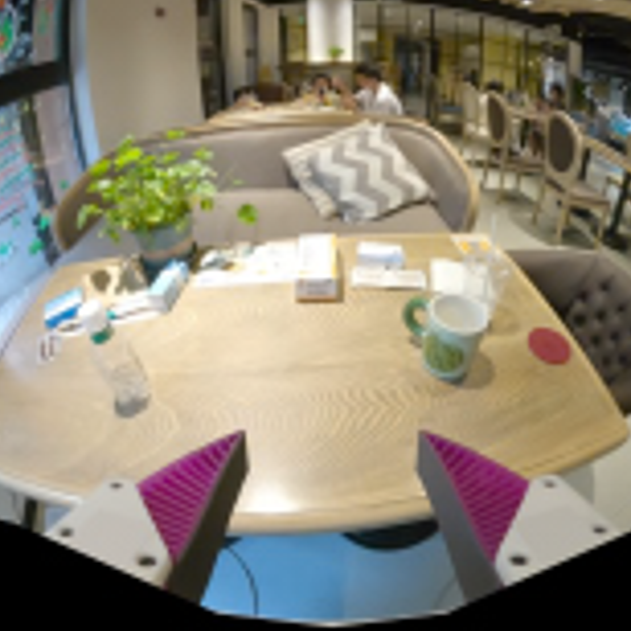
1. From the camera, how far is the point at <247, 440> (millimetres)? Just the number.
432
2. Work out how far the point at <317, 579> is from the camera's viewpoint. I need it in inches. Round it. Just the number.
32
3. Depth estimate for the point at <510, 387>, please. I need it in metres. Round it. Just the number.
0.47
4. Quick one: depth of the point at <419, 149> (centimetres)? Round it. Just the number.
141
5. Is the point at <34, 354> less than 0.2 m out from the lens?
no
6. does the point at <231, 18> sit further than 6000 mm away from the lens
no
